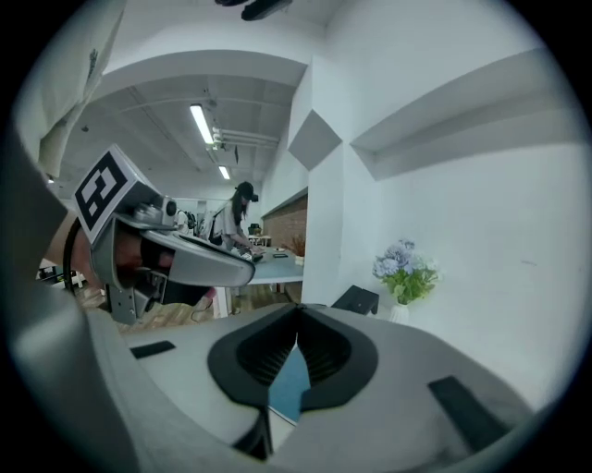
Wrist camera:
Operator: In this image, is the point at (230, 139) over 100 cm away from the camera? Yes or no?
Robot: Yes
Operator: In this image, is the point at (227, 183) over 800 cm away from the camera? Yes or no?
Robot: No
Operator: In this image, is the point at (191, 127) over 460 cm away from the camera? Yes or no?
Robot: No
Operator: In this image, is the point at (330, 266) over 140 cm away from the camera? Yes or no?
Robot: No
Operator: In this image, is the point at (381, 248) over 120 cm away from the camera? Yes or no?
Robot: No
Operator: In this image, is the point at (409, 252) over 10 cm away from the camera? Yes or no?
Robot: Yes
